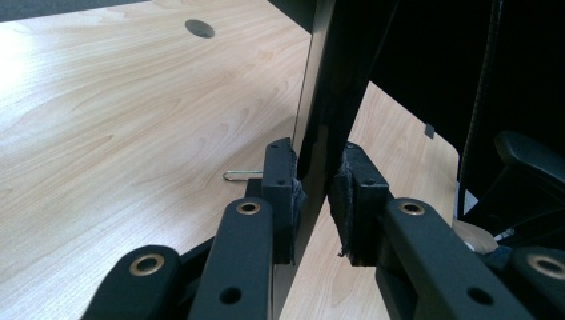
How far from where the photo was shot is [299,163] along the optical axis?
92 millimetres

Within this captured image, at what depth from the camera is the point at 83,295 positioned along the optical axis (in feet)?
0.690

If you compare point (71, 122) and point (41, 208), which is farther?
point (71, 122)

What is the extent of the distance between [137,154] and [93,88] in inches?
3.86

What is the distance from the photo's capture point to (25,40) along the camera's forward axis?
0.318 meters

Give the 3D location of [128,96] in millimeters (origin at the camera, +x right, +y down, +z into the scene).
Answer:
(-177, -73, 332)

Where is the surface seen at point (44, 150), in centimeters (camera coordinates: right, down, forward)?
(-21.4, -0.9, 25.9)

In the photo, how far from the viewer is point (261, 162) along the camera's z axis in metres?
0.360

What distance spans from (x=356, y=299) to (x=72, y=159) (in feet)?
1.023

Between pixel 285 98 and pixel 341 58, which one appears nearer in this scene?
pixel 341 58

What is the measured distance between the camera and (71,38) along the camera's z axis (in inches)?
13.66

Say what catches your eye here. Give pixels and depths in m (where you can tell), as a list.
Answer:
- thin dark panel [325, 100]: 0.073 m
- small metal clip [241, 175]

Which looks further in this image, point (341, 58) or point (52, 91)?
point (52, 91)

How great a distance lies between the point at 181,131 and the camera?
0.335 meters

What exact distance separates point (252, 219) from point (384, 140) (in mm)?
481

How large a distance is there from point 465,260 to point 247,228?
0.045 m

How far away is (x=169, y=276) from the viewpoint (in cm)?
5.6

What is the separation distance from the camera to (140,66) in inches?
14.51
